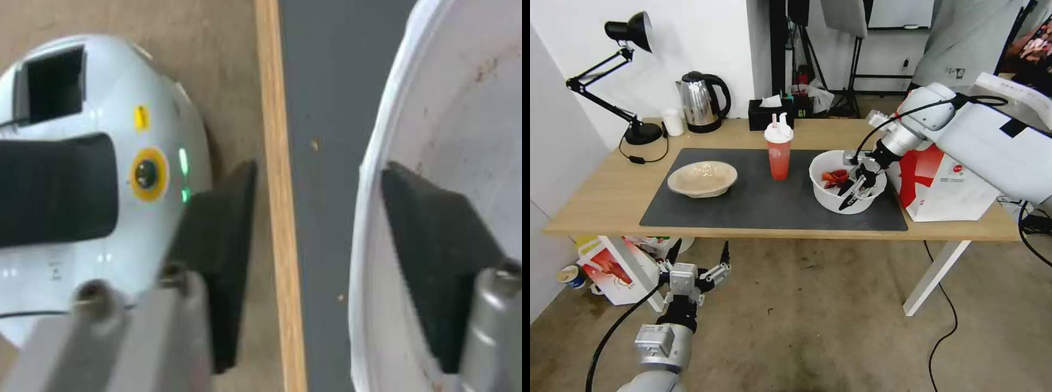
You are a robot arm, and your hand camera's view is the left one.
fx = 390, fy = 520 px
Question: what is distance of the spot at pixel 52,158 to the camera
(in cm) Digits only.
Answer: 80.0

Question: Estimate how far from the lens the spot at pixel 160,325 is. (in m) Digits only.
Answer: 0.073

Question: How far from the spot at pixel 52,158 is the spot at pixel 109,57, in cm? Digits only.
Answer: 21.3

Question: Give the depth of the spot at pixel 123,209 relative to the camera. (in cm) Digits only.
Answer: 83.4

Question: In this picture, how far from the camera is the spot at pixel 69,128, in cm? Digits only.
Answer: 87.4

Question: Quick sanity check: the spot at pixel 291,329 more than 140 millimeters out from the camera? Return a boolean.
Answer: True

